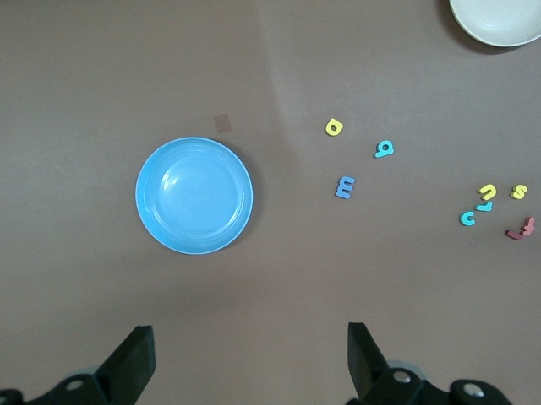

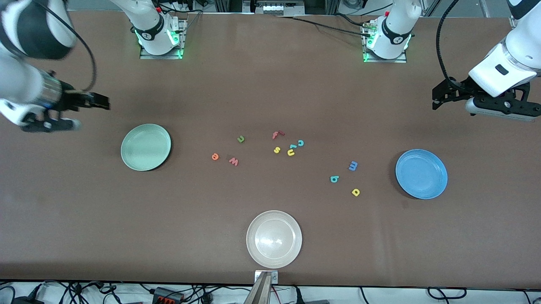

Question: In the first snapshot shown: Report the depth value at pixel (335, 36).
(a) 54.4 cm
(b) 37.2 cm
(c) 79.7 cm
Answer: a

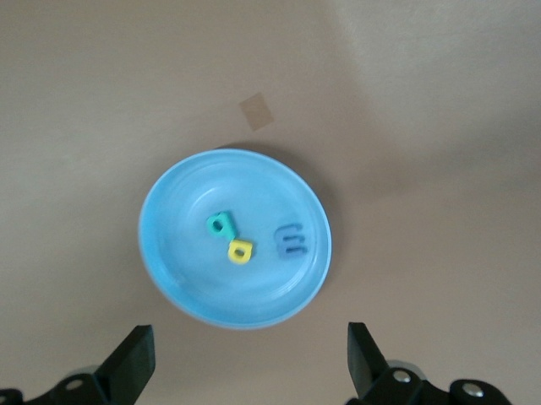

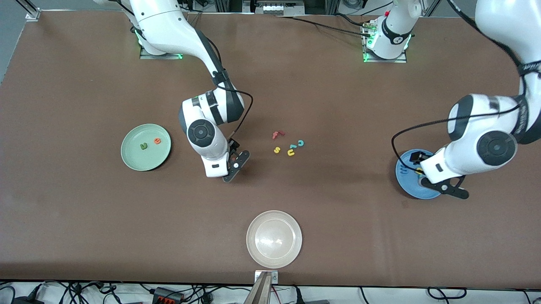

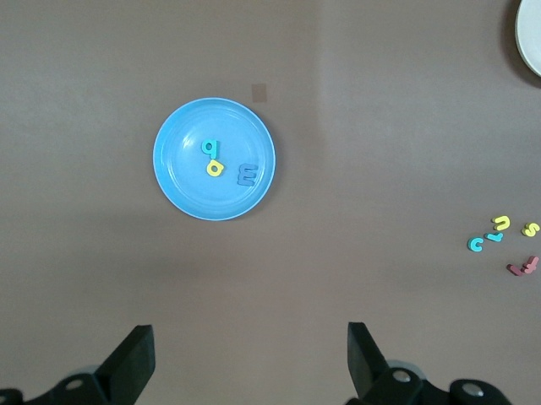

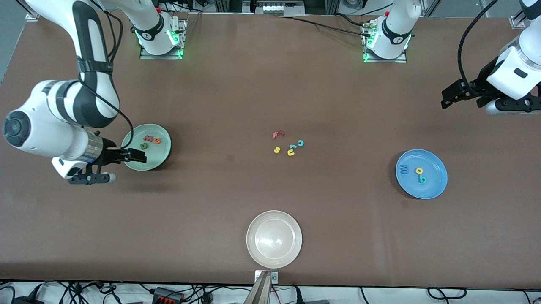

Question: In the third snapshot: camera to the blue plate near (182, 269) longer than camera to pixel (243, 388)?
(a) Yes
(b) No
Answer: b

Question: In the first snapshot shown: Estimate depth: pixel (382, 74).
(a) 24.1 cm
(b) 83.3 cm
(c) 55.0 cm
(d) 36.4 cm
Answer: c

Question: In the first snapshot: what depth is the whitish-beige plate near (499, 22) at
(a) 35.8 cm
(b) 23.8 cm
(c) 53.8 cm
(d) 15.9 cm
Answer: c

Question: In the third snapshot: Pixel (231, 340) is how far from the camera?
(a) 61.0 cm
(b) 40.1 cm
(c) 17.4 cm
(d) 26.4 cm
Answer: b

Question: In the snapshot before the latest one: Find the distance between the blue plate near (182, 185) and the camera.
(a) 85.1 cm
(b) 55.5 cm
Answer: b

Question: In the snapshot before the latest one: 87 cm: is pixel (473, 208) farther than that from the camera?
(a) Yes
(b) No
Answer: b

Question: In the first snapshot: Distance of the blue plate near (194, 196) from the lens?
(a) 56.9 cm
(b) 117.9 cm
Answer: a

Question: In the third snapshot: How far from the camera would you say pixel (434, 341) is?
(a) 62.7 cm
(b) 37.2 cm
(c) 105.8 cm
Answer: b

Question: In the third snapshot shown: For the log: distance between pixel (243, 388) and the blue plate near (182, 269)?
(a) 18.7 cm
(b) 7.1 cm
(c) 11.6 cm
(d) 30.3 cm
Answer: a

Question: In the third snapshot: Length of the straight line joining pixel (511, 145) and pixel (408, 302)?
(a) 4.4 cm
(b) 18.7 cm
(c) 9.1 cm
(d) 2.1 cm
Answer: b

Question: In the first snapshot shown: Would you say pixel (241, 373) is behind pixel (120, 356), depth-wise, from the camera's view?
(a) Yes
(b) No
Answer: a

